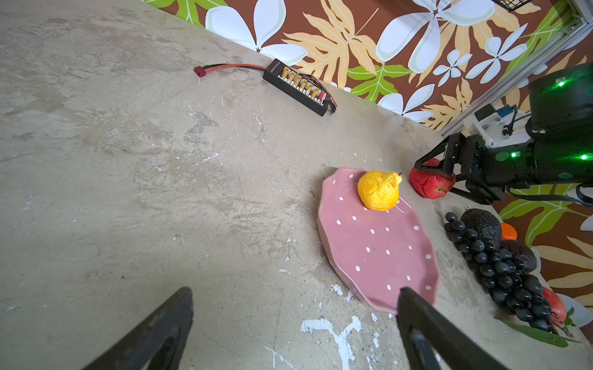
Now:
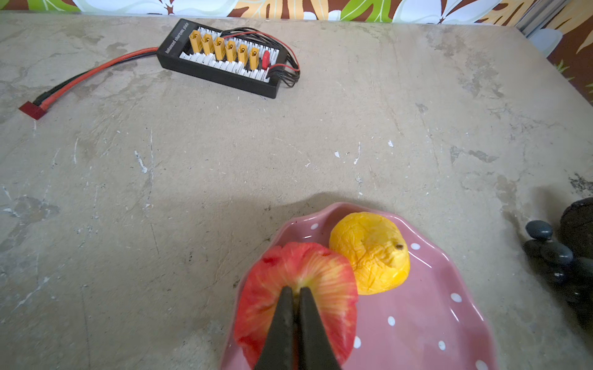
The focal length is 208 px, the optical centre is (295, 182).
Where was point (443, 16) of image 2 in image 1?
[403, 112]
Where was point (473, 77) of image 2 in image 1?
[419, 146]
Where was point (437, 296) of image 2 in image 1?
[407, 227]
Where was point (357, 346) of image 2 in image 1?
[372, 233]
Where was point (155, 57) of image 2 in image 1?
[260, 71]
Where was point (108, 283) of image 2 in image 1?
[248, 167]
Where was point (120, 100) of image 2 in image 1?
[242, 85]
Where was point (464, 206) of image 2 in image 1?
[417, 200]
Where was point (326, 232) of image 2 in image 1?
[355, 182]
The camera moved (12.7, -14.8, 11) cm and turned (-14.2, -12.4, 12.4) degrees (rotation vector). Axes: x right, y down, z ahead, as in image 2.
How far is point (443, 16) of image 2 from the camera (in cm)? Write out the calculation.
Match in image 1: (403, 112)
Lens distortion: small, but non-square pixels can throw off triangulation
Estimated depth ≈ 41.9 cm
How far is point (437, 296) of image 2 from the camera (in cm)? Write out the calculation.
Match in image 1: (407, 227)
Lens distortion: small, but non-square pixels can throw off triangulation
Estimated depth ≈ 17.6 cm
